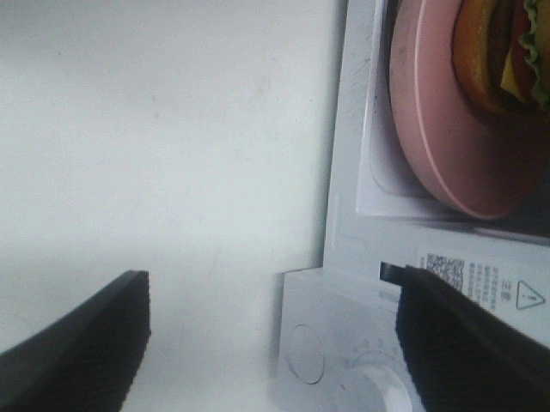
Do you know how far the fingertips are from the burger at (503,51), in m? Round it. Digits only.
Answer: 0.28
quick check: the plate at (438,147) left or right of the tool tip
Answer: right
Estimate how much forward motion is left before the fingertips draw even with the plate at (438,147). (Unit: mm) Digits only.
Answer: 201
